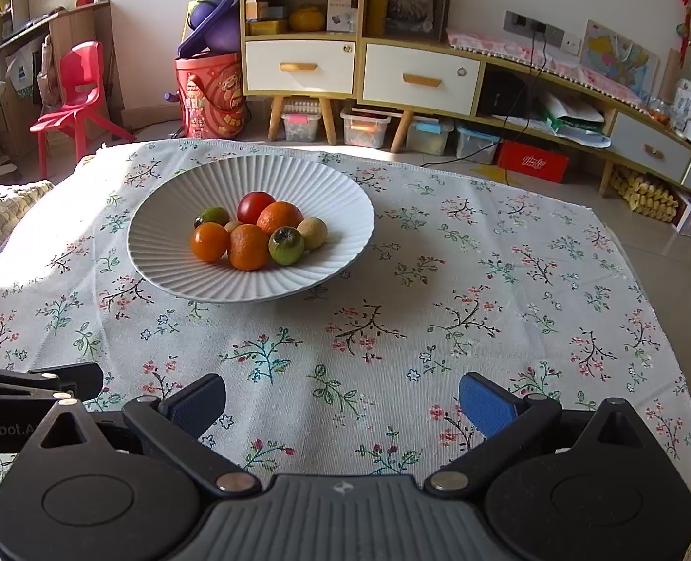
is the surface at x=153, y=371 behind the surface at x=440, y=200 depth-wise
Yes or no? no
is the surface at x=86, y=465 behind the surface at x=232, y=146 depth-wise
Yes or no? no
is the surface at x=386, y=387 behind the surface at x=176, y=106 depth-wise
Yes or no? no
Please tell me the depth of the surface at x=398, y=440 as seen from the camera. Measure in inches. approximately 8.0 inches
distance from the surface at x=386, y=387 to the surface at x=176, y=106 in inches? approximately 64.8 inches
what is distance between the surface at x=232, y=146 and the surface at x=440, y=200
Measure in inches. approximately 11.2 inches
